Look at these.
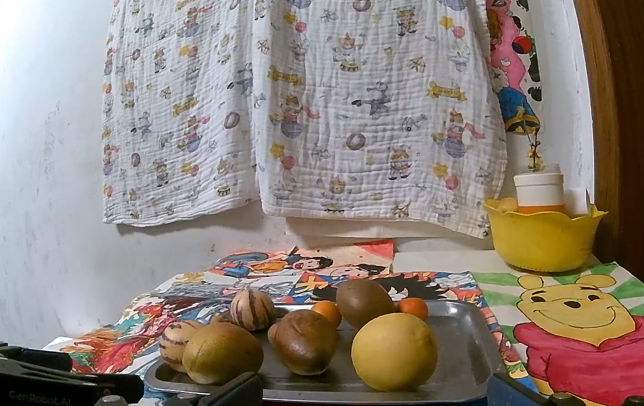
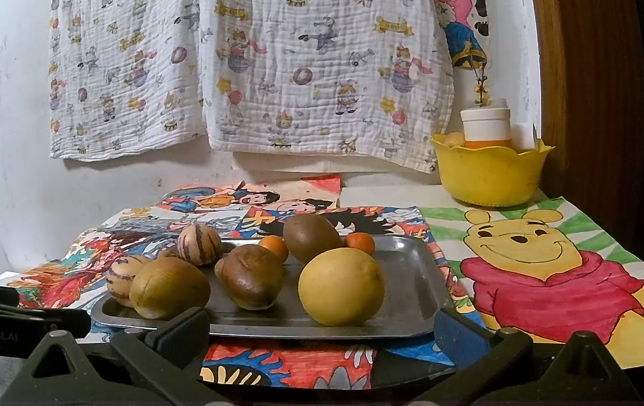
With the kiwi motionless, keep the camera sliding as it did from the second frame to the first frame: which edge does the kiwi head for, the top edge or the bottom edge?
the bottom edge
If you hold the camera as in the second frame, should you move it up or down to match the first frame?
up
